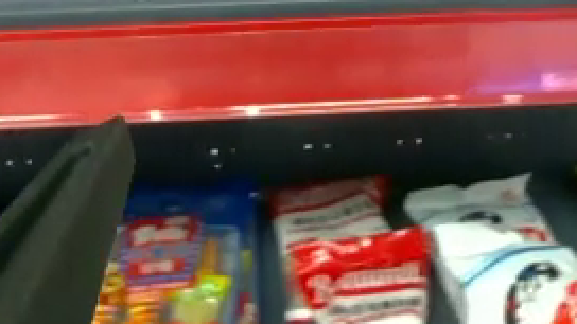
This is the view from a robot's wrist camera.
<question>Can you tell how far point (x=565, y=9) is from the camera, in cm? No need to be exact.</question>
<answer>27 cm</answer>
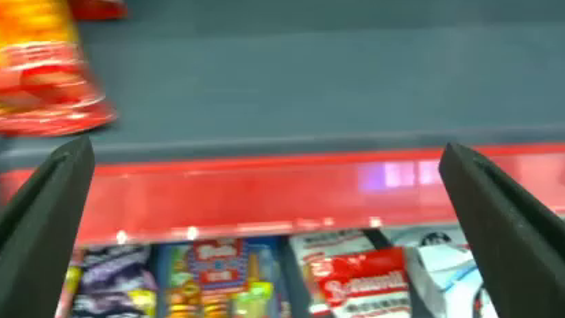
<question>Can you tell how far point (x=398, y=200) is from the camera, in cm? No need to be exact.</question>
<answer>22 cm</answer>
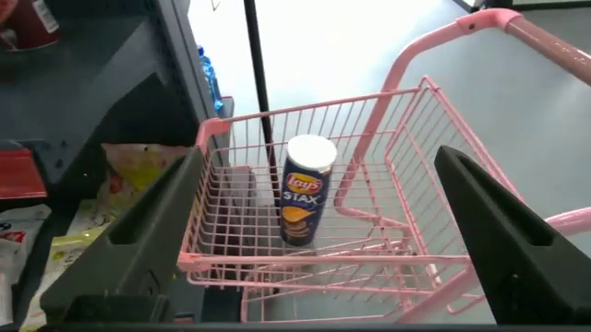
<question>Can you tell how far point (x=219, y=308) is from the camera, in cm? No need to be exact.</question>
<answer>85 cm</answer>
